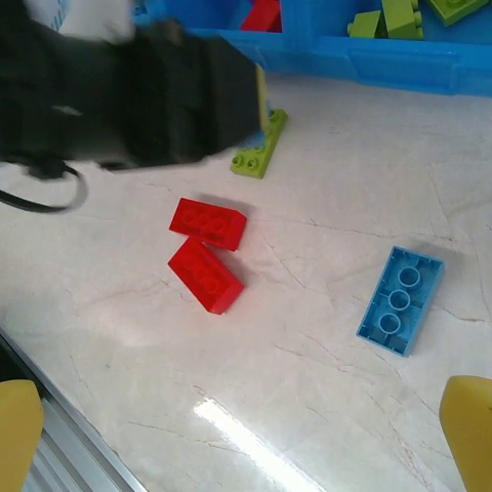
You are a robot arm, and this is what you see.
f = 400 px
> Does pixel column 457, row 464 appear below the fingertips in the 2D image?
yes
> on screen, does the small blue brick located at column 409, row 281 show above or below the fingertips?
above
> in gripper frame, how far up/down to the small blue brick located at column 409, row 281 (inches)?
2.3 down
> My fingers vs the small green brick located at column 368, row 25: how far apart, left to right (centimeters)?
10.0 to the right
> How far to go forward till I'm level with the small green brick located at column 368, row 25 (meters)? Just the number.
0.278
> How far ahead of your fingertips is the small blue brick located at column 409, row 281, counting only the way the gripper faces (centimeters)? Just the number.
15.2
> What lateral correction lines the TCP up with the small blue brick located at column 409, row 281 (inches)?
4.3 to the right
